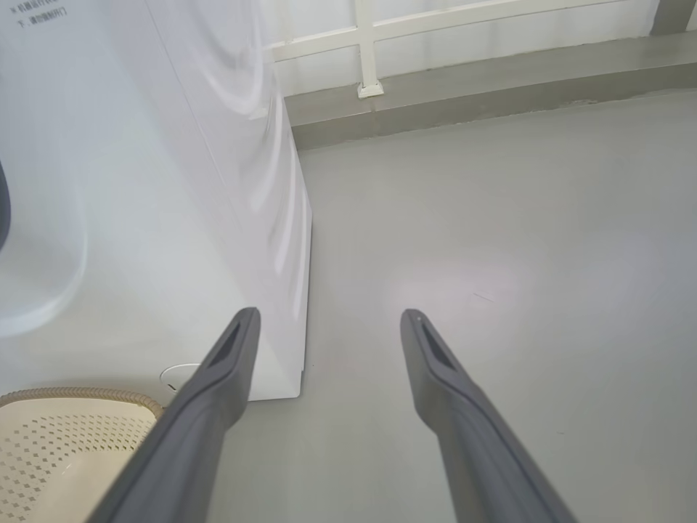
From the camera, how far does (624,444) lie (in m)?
0.374

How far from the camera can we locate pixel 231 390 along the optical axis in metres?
0.074

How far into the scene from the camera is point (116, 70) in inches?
6.72

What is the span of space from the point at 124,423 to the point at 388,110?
2.665 ft

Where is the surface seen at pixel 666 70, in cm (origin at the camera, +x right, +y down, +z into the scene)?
(72.4, -43.5, 83.2)

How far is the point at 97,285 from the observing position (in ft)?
0.911

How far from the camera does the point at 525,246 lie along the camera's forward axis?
1.956 feet

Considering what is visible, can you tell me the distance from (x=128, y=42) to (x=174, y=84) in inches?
1.63

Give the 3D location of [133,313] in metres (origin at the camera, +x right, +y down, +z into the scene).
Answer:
(-0.196, 0.047, 0.305)

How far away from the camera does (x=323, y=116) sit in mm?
864

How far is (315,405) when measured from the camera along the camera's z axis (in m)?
0.444

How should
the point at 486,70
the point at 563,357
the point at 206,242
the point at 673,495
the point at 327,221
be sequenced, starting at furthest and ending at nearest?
the point at 486,70 → the point at 327,221 → the point at 563,357 → the point at 673,495 → the point at 206,242

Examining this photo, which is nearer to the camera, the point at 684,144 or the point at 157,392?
the point at 157,392

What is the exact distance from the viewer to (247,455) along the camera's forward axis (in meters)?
0.409

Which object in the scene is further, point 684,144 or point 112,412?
point 684,144

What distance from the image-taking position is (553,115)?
0.871 meters

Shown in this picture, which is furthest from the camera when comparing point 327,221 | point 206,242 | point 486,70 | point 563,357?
point 486,70

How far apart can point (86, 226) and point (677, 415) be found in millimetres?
585

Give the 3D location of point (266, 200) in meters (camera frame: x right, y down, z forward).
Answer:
(-0.091, -0.066, 0.382)

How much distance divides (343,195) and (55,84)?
0.618 metres

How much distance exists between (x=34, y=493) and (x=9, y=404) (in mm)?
129

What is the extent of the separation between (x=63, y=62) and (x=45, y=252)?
0.592 ft
